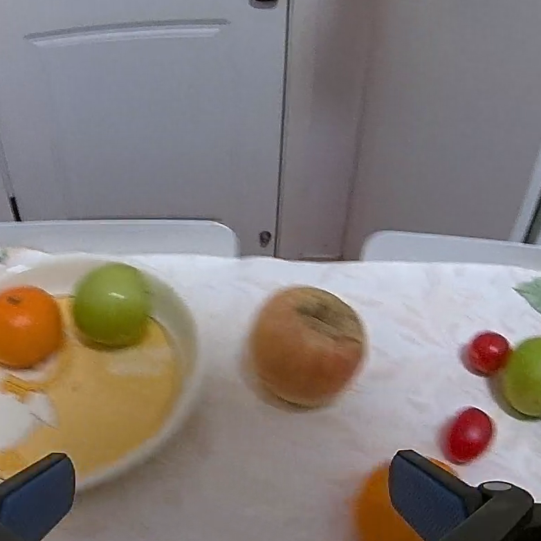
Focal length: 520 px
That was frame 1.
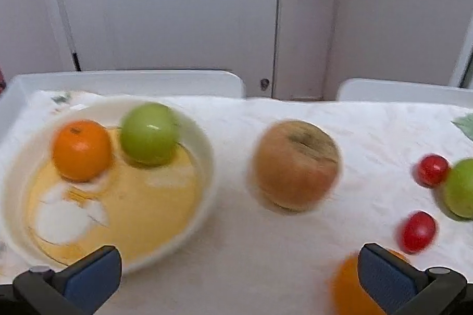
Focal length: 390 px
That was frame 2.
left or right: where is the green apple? left
